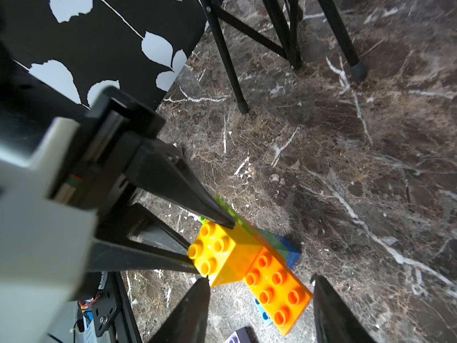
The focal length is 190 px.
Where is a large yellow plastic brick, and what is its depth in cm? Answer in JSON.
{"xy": [223, 251], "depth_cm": 12.7}
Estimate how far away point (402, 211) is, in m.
0.200
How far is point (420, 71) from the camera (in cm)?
23.8
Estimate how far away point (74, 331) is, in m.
0.409
